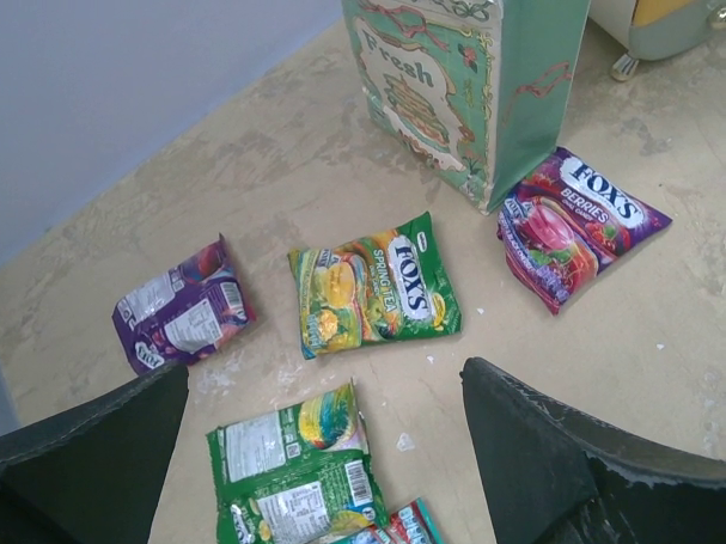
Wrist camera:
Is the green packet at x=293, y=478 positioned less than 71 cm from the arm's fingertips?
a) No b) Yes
b)

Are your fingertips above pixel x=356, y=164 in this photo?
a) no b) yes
a)

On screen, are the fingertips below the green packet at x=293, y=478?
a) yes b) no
b)

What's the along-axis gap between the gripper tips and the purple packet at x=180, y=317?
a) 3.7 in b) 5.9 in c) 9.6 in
c)

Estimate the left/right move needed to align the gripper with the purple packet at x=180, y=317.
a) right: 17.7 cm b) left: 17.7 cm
b)

